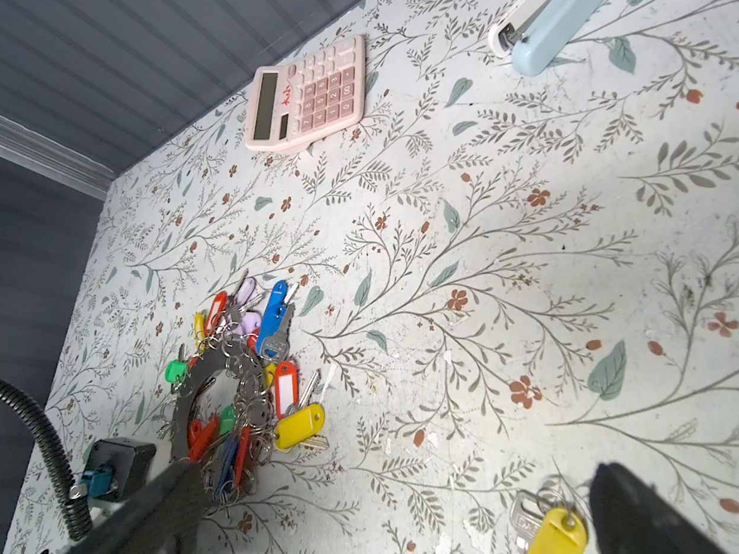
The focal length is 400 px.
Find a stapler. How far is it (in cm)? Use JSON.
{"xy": [547, 16], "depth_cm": 30.0}
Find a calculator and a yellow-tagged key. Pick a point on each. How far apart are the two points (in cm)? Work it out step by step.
Calculator: at (308, 93), depth ≈ 45.7 cm
Yellow-tagged key: at (559, 543), depth ≈ 21.2 cm
Difference in the image plane ≈ 36.6 cm
Depth difference = 45.7 - 21.2 = 24.5 cm
Straight-line distance = sqrt(difference in the image plane^2 + depth difference^2) = sqrt(36.6^2 + 24.5^2) = 44.0 cm
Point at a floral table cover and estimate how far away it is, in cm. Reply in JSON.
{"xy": [651, 257], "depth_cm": 23.7}
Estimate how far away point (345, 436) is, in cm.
31.1
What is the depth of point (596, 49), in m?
0.30
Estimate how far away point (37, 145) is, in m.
0.73
